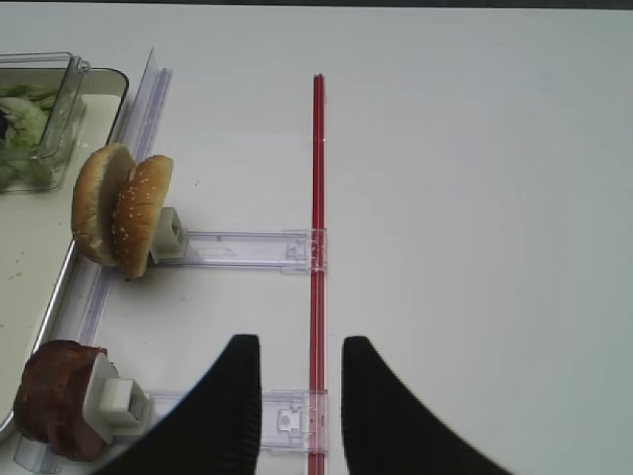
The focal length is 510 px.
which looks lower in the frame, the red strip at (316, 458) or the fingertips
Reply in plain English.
The red strip at (316, 458) is lower in the frame.

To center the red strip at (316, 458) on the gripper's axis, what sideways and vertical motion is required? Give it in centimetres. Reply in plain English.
Aligning the claw with the red strip at (316, 458) in the gripper frame takes 1 centimetre right and 17 centimetres down.

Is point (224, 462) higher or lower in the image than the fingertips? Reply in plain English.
Point (224, 462) is lower in the image.

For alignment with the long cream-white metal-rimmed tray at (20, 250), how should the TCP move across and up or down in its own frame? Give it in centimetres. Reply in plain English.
To center the long cream-white metal-rimmed tray at (20, 250) on the tool axis, the gripper moves 22 centimetres left and 9 centimetres down.

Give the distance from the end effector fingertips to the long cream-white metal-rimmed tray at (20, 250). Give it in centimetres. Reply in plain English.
The Euclidean distance from the gripper fingertips to the long cream-white metal-rimmed tray at (20, 250) is 37 centimetres.

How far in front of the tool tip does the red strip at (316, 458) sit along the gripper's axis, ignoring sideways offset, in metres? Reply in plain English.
Counting only the direction the gripper points, the red strip at (316, 458) is ahead of the jaw tips by 0.15 metres.

